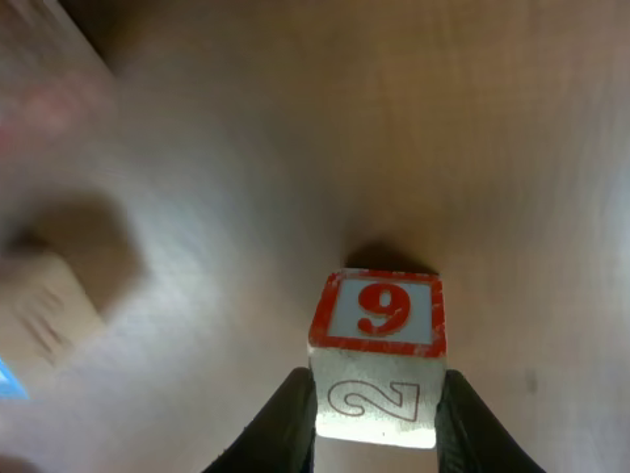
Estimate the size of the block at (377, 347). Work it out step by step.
True size ≈ 3.9 cm
Edge pixels: (370, 441), (383, 272)
Size in the image = √((383 - 370)² + (441 - 272)²) = 169 px
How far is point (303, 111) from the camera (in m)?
0.096
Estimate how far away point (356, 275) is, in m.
0.106
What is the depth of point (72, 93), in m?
0.103
